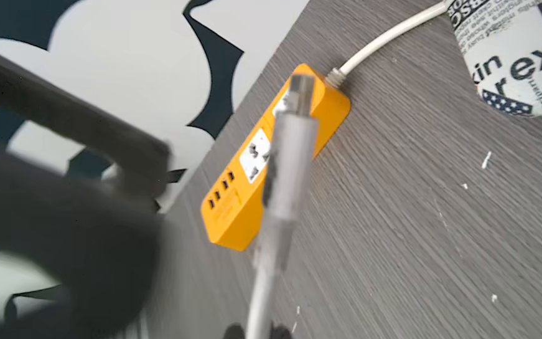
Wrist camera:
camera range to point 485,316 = 8.7 in
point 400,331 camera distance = 10.0 in
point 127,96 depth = 18.4 in
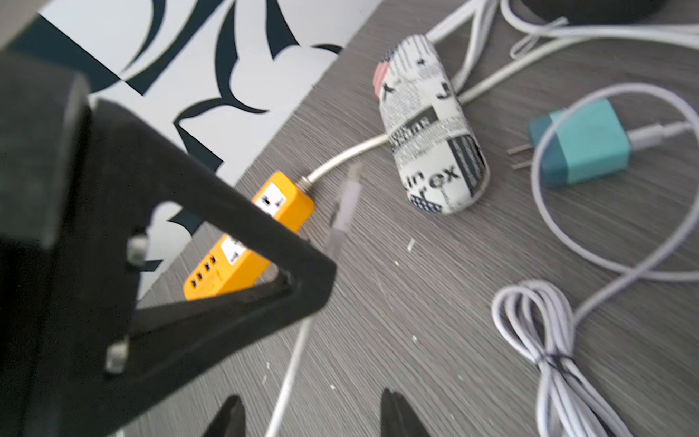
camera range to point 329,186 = 14.3 in
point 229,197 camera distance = 3.1 in
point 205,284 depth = 13.5 in
